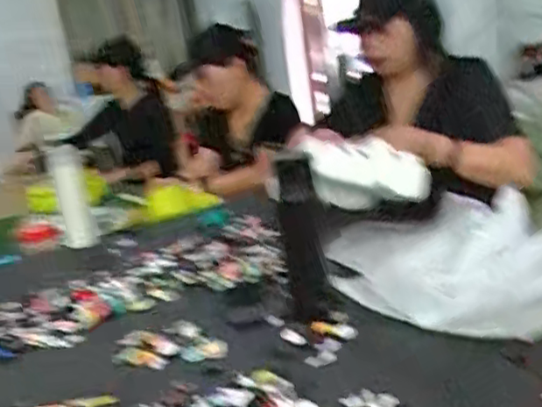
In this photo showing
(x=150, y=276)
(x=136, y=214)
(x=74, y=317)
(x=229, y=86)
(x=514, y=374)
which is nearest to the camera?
(x=514, y=374)

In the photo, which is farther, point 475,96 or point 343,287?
point 475,96

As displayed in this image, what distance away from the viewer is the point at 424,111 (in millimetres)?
1495

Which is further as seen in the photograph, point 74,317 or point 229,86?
point 229,86

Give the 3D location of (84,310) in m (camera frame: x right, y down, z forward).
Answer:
(-0.301, 0.173, 1.078)

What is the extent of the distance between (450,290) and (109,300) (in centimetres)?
56.7

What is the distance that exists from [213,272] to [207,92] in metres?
1.247

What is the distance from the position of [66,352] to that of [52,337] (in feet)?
0.234

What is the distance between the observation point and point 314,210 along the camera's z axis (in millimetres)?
1343

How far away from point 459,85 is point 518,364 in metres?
0.827

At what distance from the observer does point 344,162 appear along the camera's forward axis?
126.3 cm

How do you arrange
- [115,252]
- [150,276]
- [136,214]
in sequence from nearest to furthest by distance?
[150,276]
[115,252]
[136,214]

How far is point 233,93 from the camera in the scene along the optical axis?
2310 millimetres

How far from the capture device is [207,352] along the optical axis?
88.6 cm

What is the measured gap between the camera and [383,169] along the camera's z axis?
1261 mm

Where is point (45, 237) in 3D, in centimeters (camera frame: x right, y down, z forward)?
(-61.2, 9.1, 181.4)

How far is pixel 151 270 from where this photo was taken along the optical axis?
128.2 centimetres

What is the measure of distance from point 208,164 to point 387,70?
0.904 meters

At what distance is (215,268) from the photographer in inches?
48.41

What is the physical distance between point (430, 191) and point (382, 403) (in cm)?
69.7

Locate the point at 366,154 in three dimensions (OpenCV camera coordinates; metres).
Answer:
(0.184, -0.093, 1.258)

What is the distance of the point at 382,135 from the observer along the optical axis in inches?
49.87

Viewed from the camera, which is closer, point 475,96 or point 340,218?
point 340,218
